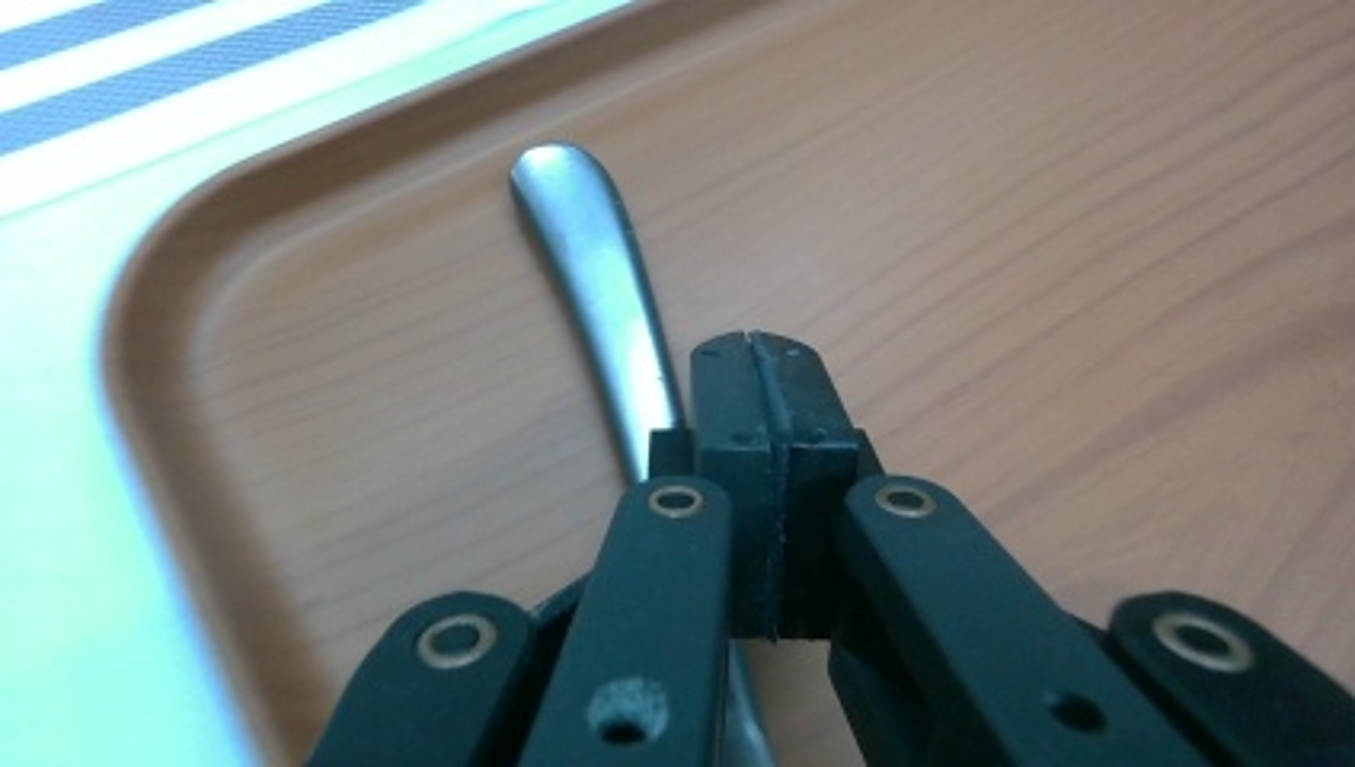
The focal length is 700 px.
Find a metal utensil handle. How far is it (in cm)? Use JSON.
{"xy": [567, 196], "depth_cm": 11.4}
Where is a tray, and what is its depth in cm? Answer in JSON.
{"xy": [1014, 196], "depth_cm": 14.5}
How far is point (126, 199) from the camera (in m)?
0.131
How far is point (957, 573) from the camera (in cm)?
6.1
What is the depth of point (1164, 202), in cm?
14.8
